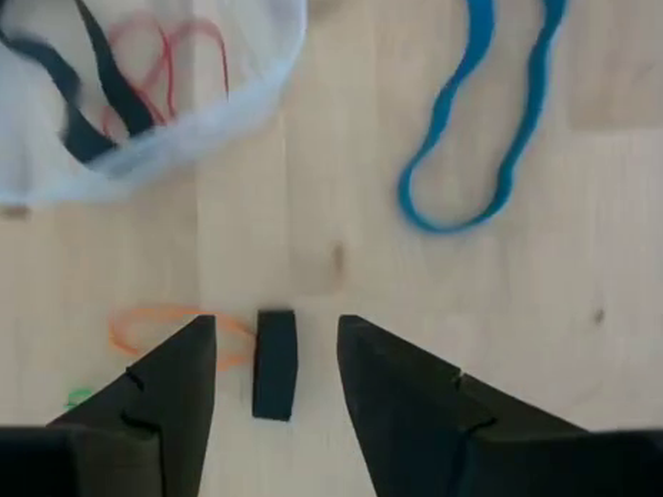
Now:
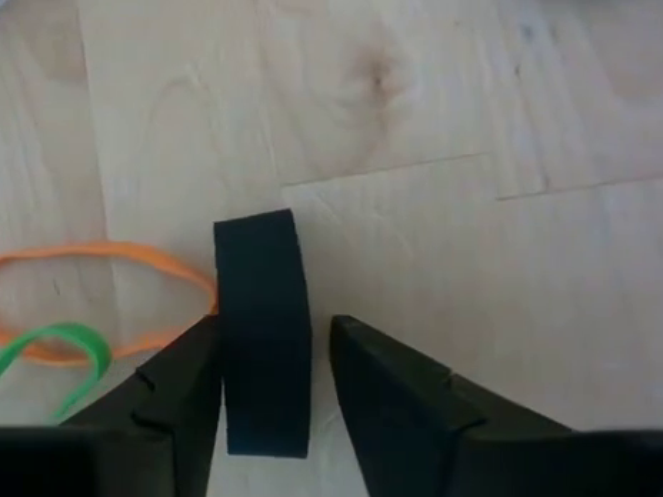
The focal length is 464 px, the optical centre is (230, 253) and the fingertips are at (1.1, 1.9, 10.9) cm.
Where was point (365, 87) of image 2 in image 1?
[331, 257]
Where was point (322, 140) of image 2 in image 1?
[312, 278]
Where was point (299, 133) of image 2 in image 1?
[302, 274]
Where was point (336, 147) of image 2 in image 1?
[318, 282]
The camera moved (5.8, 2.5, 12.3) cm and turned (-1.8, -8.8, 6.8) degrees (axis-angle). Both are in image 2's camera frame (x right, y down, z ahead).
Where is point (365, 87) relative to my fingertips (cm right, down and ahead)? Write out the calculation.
Same point in image 1: (331, 257)
Lens distortion: small
Corrected for the turn = (331, 257) rotated by (1.8, 8.8, -6.8) degrees = (408, 225)
Parallax in y = 225 - 87 = 138 px
Pixels from centre = 225 - 253 = -28 px
Depth = (focal length × move down - pixels from centre × move ahead) / parallax = (464 × 2.5 - (-28) × 12.3) / 138 = (1160 - (-344.4)) / 138 = 1504.4 / 138 = 10.9 cm
Right of the camera = (x - centre x) × depth / focal length = (365 - 230) × 10.9 / 464 = 3.2 cm
Down from the camera = (y - centre y) × depth / focal length = (87 - 253) × 10.9 / 464 = -3.9 cm
From the fingertips = (right, down, depth) - fingertips = (3.2, -3.9, 10.9) - (1.1, 1.9, 10.9) = (2.1, -5.8, 0.0) cm
Between the fingers? no
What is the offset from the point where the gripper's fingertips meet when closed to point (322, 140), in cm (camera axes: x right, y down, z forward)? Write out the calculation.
Same point in image 1: (312, 278)
Lens distortion: small
Corrected for the turn = (312, 278) rotated by (1.8, 8.8, -6.8) degrees = (390, 250)
Parallax in y = 250 - 140 = 110 px
Pixels from centre = 250 - 253 = -3 px
Depth = (focal length × move down - pixels from centre × move ahead) / parallax = (464 × 2.5 - (-3) × 12.3) / 110 = (1160 - (-36.9)) / 110 = 1196.9 / 110 = 10.9 cm
Right of the camera = (x - centre x) × depth / focal length = (322 - 230) × 10.9 / 464 = 2.2 cm
Down from the camera = (y - centre y) × depth / focal length = (140 - 253) × 10.9 / 464 = -2.7 cm
From the fingertips = (right, down, depth) - fingertips = (2.2, -2.7, 10.9) - (1.1, 1.9, 10.9) = (1.1, -4.6, 0.0) cm
Between the fingers? no
